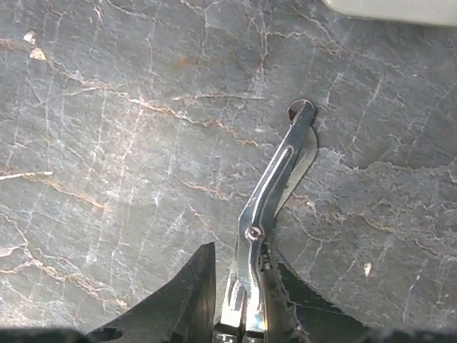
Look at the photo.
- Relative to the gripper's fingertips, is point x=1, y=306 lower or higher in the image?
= lower
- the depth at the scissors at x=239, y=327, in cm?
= 18.8
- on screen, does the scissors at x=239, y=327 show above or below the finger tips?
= below
